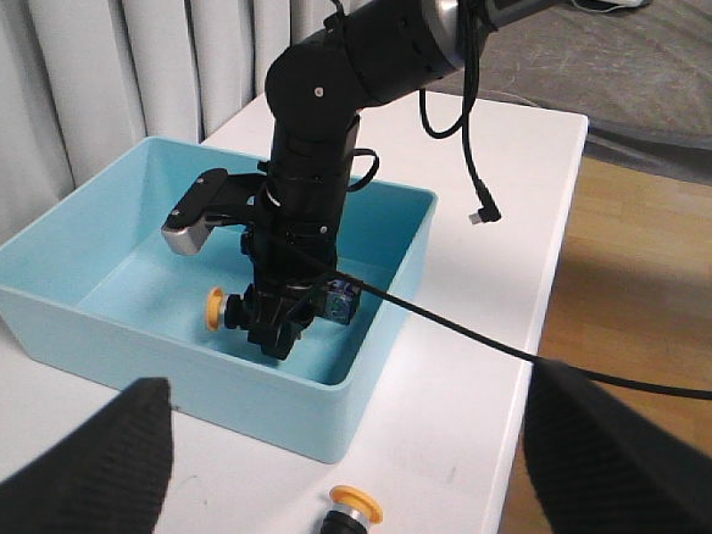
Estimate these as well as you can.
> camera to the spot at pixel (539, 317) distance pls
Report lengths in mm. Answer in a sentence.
Measured from the camera, the spot at pixel (539, 317) is 544 millimetres away.
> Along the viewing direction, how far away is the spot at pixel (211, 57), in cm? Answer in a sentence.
From the lens, the spot at pixel (211, 57) is about 67.9 centimetres away.
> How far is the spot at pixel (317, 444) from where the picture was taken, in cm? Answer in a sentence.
The spot at pixel (317, 444) has a depth from the camera of 42.4 centimetres.
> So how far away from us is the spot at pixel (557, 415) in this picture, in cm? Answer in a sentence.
Relative to the camera, the spot at pixel (557, 415) sits at a depth of 9.7 centimetres.
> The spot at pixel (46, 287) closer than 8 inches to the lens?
No.
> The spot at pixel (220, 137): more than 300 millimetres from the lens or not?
Yes.
